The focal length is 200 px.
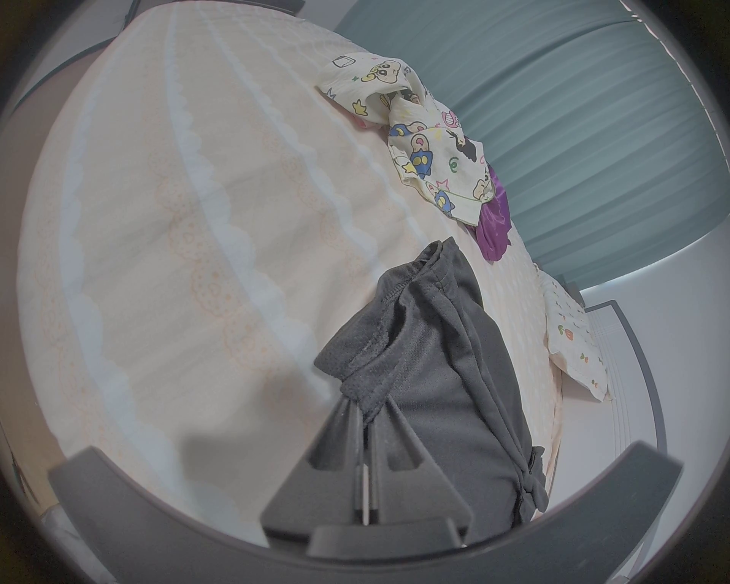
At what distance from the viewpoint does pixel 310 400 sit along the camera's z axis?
3.28 inches

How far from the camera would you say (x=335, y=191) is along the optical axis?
0.448 ft

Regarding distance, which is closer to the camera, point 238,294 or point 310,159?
point 238,294

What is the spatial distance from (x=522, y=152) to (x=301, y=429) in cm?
168.9

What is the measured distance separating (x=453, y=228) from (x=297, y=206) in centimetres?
21.6

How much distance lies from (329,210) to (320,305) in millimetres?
67

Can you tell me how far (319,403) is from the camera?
0.279 ft

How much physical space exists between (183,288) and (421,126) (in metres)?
0.28

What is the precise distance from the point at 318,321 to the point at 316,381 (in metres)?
0.03

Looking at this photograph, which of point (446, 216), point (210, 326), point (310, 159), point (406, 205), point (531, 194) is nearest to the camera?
point (210, 326)

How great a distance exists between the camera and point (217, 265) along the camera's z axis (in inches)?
3.02

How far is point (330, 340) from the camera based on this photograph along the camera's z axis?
0.324 ft

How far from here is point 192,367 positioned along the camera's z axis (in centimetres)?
5.9

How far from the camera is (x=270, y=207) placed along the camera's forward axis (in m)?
0.10

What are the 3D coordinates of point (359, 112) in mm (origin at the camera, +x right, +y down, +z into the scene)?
(-6, -207, 179)

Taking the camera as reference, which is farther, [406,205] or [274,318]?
[406,205]

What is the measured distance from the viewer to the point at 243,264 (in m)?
0.08

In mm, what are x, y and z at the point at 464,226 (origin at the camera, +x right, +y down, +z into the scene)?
(159, -104, 284)

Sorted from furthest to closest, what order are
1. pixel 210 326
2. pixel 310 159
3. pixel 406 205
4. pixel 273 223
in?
1. pixel 406 205
2. pixel 310 159
3. pixel 273 223
4. pixel 210 326

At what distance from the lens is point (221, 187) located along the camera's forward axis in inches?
3.38

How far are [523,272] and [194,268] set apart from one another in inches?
31.15

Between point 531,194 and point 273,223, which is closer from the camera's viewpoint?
point 273,223

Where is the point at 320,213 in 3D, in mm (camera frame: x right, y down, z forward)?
(-29, -51, 122)
